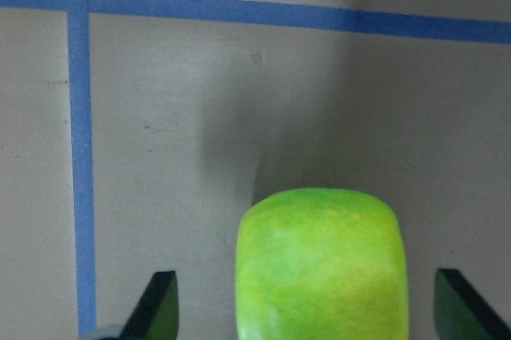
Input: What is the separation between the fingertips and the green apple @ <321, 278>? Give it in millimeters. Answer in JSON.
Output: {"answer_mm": 6}
